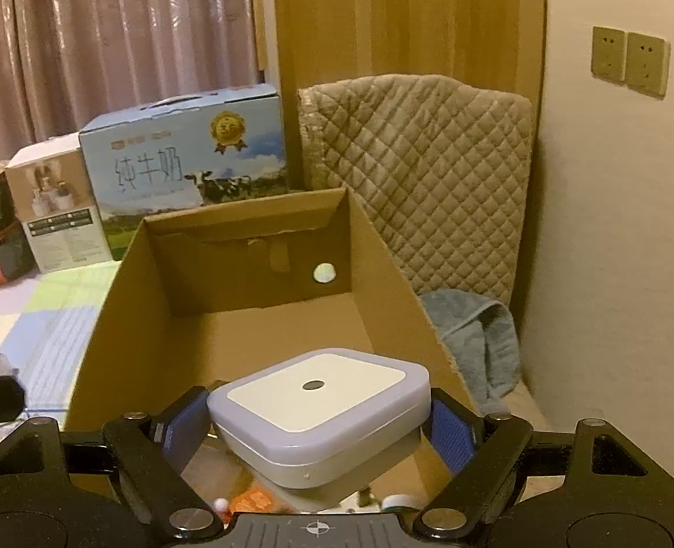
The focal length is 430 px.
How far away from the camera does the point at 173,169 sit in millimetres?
528

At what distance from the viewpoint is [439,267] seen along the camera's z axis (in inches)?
30.36

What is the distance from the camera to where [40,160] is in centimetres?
47.0

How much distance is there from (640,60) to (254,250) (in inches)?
23.82

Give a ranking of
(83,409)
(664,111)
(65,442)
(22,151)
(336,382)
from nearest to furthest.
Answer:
1. (65,442)
2. (336,382)
3. (83,409)
4. (664,111)
5. (22,151)

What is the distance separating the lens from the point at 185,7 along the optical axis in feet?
3.79

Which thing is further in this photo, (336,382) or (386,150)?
(386,150)

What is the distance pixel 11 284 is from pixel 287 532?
0.69m

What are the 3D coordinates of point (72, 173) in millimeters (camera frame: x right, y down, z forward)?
(-357, -140, 494)

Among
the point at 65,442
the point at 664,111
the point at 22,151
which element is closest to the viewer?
the point at 65,442

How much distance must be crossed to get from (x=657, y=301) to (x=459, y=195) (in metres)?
0.38

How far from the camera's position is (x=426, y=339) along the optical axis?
24.8 centimetres

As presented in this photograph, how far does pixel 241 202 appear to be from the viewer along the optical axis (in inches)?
15.88

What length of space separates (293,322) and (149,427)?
1.173ft

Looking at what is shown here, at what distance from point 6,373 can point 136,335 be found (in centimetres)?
21.3

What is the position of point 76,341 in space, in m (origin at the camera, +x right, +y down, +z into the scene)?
(-0.301, 0.076, 0.430)

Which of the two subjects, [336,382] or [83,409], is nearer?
[336,382]

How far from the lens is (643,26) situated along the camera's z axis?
16.82 inches

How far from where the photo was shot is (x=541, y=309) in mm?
844

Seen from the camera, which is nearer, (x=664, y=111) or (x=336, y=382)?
(x=336, y=382)

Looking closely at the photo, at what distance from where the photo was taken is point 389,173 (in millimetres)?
690

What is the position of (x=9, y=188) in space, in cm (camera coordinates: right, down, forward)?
(-48.4, -13.3, 49.5)

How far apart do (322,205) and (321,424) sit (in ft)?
1.09
